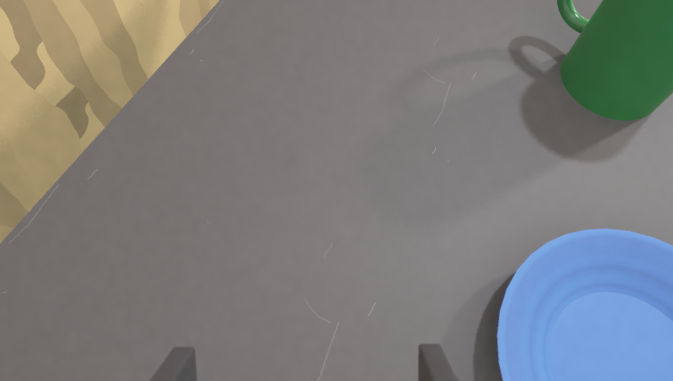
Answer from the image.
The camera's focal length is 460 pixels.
### What's the depth of the plate at pixel (590, 310) in this frame (inches)? Leave out the unit.
10.1

### depth from camera for the mug at pixel (620, 57)
Answer in inches. Leave out the unit.
11.4

### What depth does the camera see the point at (25, 181) at (inches)? Leave out the unit.
25.2

